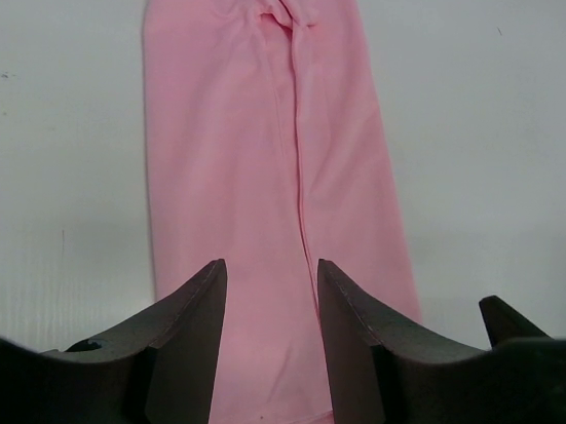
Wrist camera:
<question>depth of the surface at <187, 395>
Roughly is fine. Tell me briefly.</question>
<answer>It's roughly 9 cm from the lens.</answer>
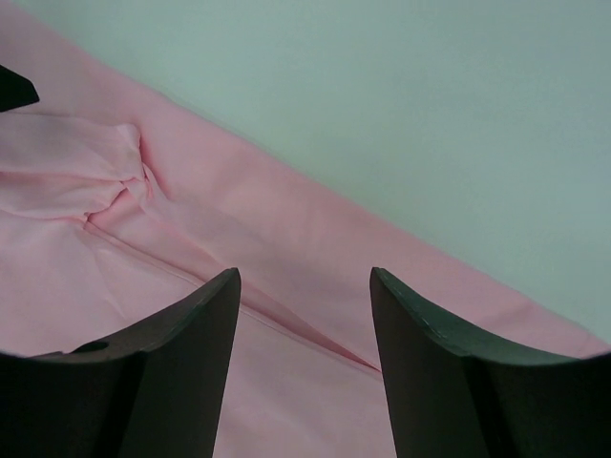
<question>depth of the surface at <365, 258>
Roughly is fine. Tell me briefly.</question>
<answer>It's roughly 29 cm from the lens.</answer>
